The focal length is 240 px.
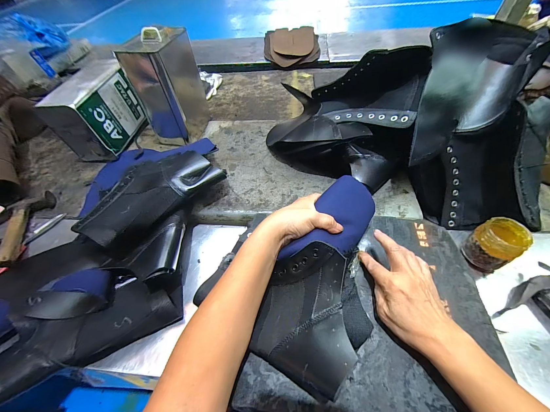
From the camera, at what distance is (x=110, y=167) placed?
59.1 centimetres

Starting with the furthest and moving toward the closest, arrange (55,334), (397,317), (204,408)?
(55,334)
(397,317)
(204,408)

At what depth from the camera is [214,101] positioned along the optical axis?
789mm

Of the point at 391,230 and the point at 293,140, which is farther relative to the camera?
the point at 293,140

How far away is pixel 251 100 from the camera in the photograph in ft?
2.525

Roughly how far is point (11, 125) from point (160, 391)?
2.574 feet

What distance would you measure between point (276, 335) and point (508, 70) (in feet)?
1.723

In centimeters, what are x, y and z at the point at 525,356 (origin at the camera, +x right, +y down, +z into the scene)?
(31.5, 18.9, 29.8)

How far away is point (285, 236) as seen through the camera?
0.299 m

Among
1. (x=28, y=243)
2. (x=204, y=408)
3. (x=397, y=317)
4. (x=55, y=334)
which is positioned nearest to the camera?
(x=204, y=408)

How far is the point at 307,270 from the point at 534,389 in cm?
29.8

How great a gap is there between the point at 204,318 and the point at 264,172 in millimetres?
318

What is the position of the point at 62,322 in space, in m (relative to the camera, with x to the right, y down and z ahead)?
(-0.305, 0.167, 0.340)

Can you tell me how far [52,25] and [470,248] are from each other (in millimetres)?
1504

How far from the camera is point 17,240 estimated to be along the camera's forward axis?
43.9cm

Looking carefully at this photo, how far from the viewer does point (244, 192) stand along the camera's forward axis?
1.535ft

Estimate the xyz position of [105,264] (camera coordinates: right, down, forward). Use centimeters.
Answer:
(-27.3, 9.5, 38.2)

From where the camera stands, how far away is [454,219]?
0.425 m

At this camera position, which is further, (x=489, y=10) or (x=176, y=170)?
(x=489, y=10)

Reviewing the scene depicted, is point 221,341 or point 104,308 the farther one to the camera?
point 104,308

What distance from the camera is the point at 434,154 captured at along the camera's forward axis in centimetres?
38.3

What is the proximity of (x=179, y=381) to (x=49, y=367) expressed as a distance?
208 mm

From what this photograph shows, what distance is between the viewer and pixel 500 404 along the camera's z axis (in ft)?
0.697
